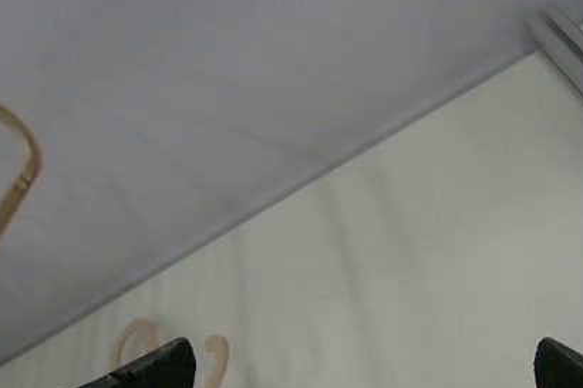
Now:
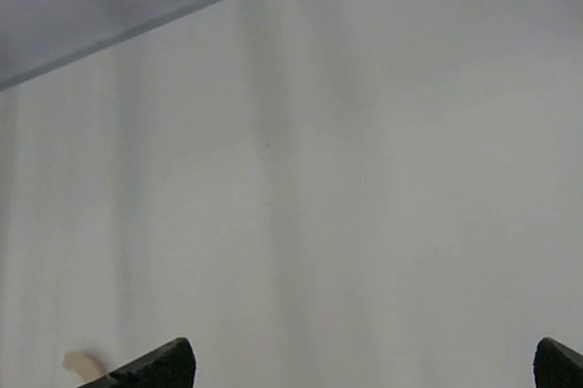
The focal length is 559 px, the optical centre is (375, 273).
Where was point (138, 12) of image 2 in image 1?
[242, 205]
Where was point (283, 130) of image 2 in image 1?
[354, 280]
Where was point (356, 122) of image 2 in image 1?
[410, 267]
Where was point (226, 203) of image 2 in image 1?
[313, 345]
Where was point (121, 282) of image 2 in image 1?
out of view
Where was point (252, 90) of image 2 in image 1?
[328, 252]
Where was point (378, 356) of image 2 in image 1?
out of view
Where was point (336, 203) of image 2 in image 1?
[399, 335]
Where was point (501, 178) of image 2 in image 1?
[532, 296]
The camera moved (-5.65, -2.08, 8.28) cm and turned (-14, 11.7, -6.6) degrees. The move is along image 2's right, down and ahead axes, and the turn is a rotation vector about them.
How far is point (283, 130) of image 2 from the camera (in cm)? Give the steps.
Match in image 1: (354, 280)
Lens distortion: small
Corrected for the turn = (354, 280) rotated by (14, -11.7, 6.6) degrees = (242, 129)
Shift in x = 242 - 283 = -41 px
Pixels from centre = 242 - 375 = -133 px
Depth = (focal length × move right - pixels from centre × move ahead) / shift = (559 × (-5.65) - (-133) × 8.28) / (-41) = (-3158.35 - (-1101.24)) / (-41) = -2057.11 / (-41) = 50.2 cm
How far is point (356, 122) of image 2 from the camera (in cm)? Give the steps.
Match in image 1: (410, 267)
Lens distortion: small
Corrected for the turn = (410, 267) rotated by (14, -11.7, 6.6) degrees = (303, 124)
Shift in x = 303 - 356 = -53 px
Pixels from centre = 303 - 375 = -72 px
Depth = (focal length × move right - pixels from centre × move ahead) / shift = (559 × (-5.65) - (-72) × 8.28) / (-53) = (-3158.35 - (-596.16)) / (-53) = -2562.19 / (-53) = 48.3 cm
